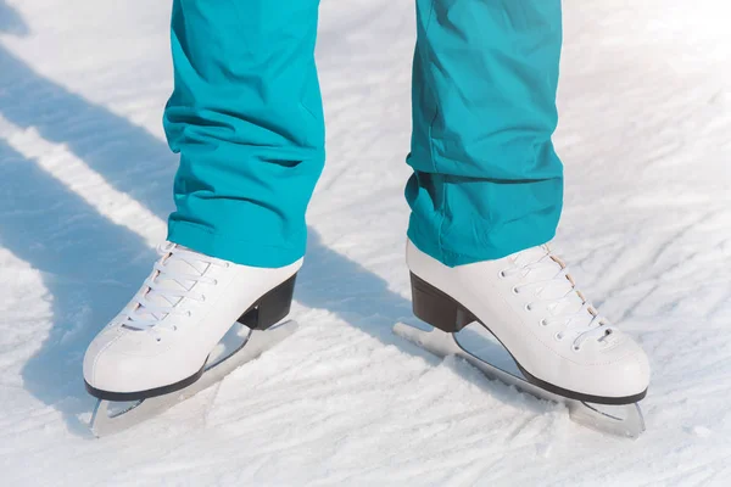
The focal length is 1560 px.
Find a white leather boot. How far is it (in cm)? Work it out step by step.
Pixel: (534, 322)
Edges: (407, 253), (648, 382)
Apparent size = √((648 - 407)² + (382 - 253)²) = 273 px
Physical size ≈ 25.2 cm
Distance = focal length · physical size / apparent size = 1560 · 25.2 / 273 = 144.0 cm
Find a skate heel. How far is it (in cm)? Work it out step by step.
Pixel: (437, 307)
Edges: (411, 280), (466, 325)
Apparent size = √((466 - 411)² + (325 - 280)²) = 71 px
Physical size ≈ 6.8 cm
Distance = focal length · physical size / apparent size = 1560 · 6.8 / 71 = 149.4 cm
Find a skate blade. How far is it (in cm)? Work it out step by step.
Pixel: (576, 408)
Edges: (394, 328), (640, 432)
Apparent size = √((640 - 394)² + (432 - 328)²) = 267 px
Physical size ≈ 24.4 cm
Distance = focal length · physical size / apparent size = 1560 · 24.4 / 267 = 142.6 cm
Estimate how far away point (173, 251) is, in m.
1.456
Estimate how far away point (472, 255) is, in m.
1.444
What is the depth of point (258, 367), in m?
1.516
